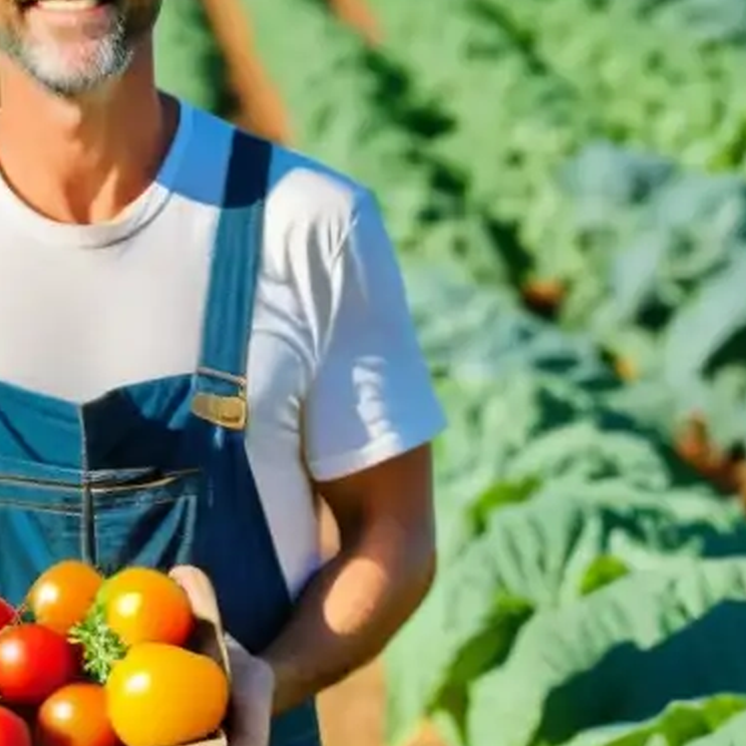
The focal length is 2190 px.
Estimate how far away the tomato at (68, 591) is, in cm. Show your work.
Opposite edges: (80, 560), (47, 627)
Physical span: about 8.1 cm
Apparent span = sqrt((80 - 47)^2 + (627 - 560)^2) = 75 px
Distance from the camera = focal length * physical span / apparent span = 2190 * 8.1 / 75 = 236.5 cm
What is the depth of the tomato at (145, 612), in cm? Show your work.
Opposite edges: (100, 604), (191, 605)
Physical span: about 9.5 cm
Apparent span = sqrt((191 - 100)^2 + (605 - 604)^2) = 91 px
Distance from the camera = focal length * physical span / apparent span = 2190 * 9.5 / 91 = 228.6 cm
